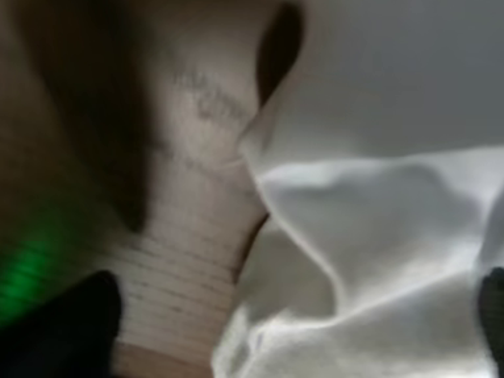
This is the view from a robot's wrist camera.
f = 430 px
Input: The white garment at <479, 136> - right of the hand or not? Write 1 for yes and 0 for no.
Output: 1
